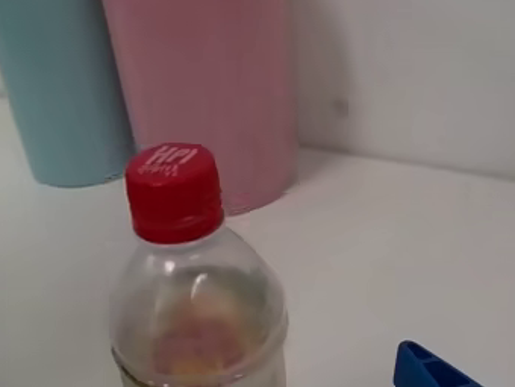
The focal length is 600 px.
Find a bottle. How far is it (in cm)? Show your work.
Location: (203, 377)
Edge pixels: (120, 374), (283, 361)
Span in the image = √((283 - 120)² + (374 - 361)²) = 164 px
Actual span ≈ 6.0 cm
Depth = focal length × actual span / span in the image = 600 × 6.0 / 164 = 22.0 cm
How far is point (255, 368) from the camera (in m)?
0.206
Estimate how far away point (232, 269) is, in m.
0.202
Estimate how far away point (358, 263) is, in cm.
45.6
